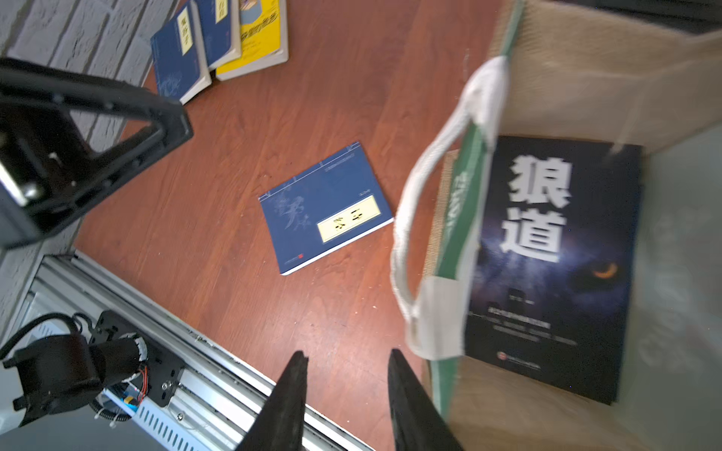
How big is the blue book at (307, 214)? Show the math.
Physical span: about 18.5 cm
Edges: (270, 234), (376, 180)
Span in pixels = sqrt((376 - 270)^2 + (234 - 180)^2) = 119 px
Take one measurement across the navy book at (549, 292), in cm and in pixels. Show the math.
Physical span: about 20.8 cm
Edges: (539, 380), (569, 140)
Span in pixels = sqrt((569 - 539)^2 + (380 - 140)^2) = 242 px
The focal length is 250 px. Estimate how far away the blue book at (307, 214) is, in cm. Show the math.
Distance = focal length * physical span / span in pixels = 250 * 18.5 / 119 = 38.9 cm
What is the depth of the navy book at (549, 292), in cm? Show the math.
Distance = focal length * physical span / span in pixels = 250 * 20.8 / 242 = 21.5 cm
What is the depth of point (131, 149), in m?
0.131
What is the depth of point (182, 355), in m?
0.419
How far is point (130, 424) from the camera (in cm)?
42.2
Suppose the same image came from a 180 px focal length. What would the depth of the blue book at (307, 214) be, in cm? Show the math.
Distance = focal length * physical span / span in pixels = 180 * 18.5 / 119 = 28.0 cm
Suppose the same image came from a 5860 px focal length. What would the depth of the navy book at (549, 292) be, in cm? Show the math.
Distance = focal length * physical span / span in pixels = 5860 * 20.8 / 242 = 503.7 cm
